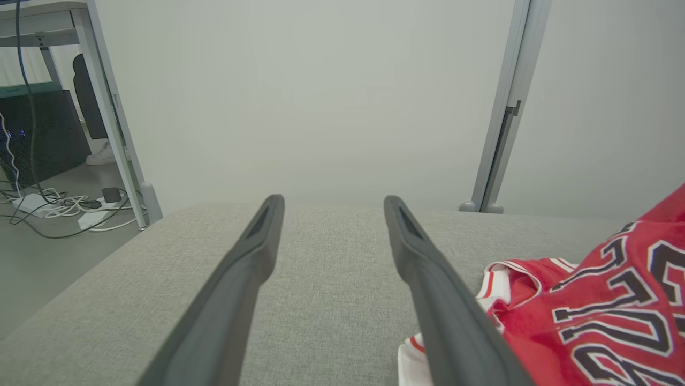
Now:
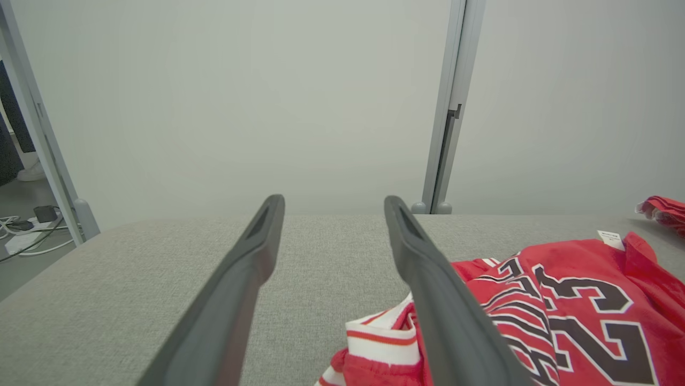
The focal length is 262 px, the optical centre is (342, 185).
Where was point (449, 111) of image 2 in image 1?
[507, 108]
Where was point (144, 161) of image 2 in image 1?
[204, 150]
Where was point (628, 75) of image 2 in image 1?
out of view
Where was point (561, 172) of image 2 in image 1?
[627, 176]
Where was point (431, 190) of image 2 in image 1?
[482, 189]
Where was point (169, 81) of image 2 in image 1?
[231, 75]
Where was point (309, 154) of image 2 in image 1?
[358, 147]
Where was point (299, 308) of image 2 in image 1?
[367, 291]
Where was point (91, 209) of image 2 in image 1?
[155, 192]
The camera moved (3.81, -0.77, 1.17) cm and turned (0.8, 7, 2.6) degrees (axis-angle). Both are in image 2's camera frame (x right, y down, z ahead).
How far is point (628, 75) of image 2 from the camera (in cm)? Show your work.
Match in image 1: out of view, so can't triangulate
Estimated depth ≈ 57.2 cm
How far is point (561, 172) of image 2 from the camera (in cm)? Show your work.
Match in image 1: (627, 176)
Lens distortion: too large to triangulate
Estimated depth ≈ 67.2 cm
